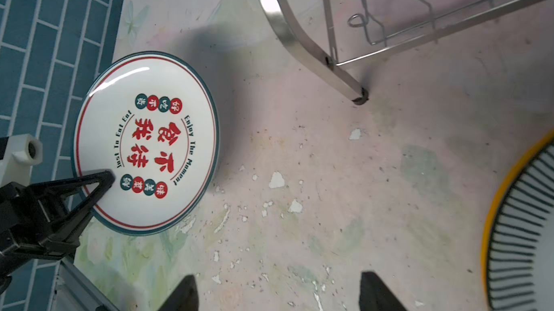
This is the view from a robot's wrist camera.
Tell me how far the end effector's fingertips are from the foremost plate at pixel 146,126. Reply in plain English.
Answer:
Measured at the fingertips, my distance to the foremost plate at pixel 146,126 is 11 inches.
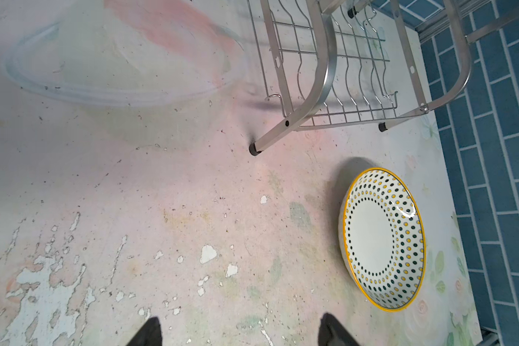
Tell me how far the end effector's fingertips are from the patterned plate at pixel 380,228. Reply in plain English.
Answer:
Measured at the fingertips, my distance to the patterned plate at pixel 380,228 is 16 inches.
